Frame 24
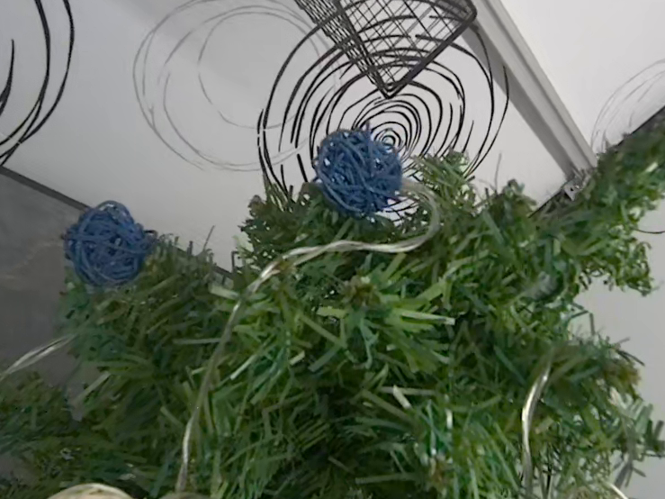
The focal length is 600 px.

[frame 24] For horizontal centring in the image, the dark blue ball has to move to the right.
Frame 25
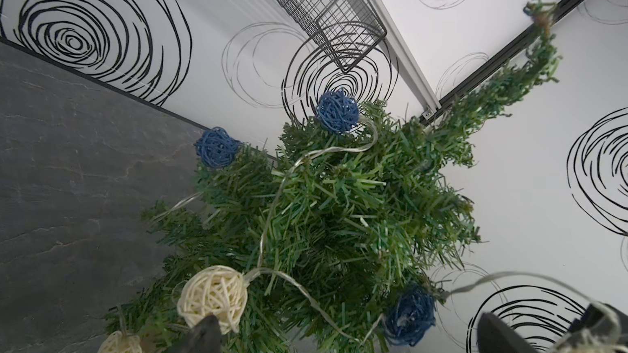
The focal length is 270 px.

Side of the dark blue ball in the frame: right.
